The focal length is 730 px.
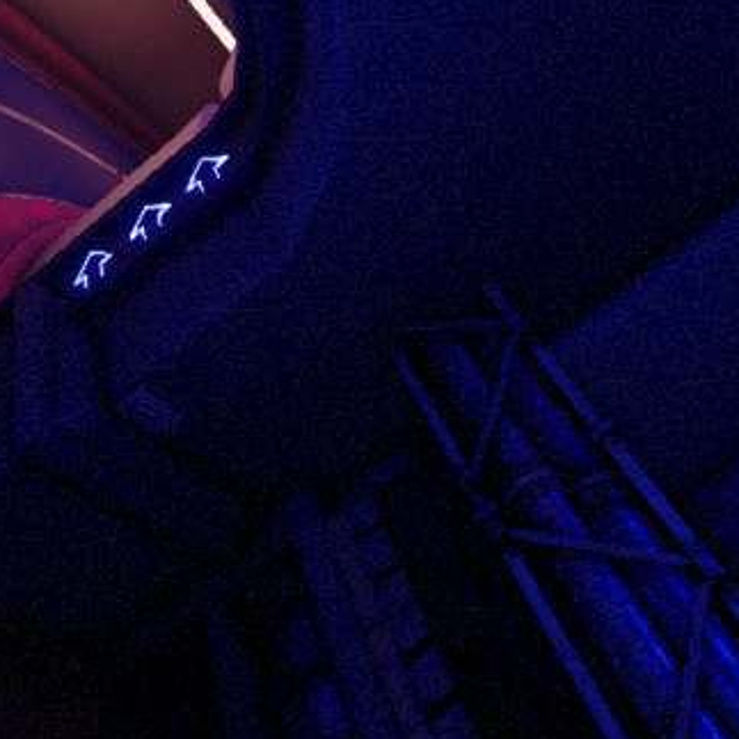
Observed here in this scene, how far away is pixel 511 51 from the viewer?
10856mm

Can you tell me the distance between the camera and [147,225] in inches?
590

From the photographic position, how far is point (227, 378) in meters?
12.6

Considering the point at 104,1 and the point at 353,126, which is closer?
the point at 353,126

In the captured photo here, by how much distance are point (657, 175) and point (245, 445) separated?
337 inches

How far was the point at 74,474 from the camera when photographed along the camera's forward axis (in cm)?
1191

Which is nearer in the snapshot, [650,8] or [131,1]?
[650,8]

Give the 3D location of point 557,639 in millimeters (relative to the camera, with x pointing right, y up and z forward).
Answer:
(2268, -3259, 8196)

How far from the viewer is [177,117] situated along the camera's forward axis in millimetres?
50309

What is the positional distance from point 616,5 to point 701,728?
380 inches

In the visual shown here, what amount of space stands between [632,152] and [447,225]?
3.33 meters

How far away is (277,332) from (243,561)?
4.58m

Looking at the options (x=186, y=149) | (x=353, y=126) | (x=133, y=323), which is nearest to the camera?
(x=353, y=126)

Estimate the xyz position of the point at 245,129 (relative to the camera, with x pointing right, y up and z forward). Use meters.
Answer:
(-2.10, 4.19, 14.70)

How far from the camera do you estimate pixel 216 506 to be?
13758mm

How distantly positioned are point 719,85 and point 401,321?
6359 millimetres

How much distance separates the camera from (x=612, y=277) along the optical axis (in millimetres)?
13711

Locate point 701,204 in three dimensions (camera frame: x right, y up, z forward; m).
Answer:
(6.10, 2.92, 13.32)

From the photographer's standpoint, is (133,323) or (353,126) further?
(133,323)

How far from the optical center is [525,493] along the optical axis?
31.5ft

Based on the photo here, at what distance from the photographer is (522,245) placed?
1274cm

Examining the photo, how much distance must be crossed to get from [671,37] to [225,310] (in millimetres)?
7822

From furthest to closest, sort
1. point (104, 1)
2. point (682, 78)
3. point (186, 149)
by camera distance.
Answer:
point (104, 1)
point (186, 149)
point (682, 78)
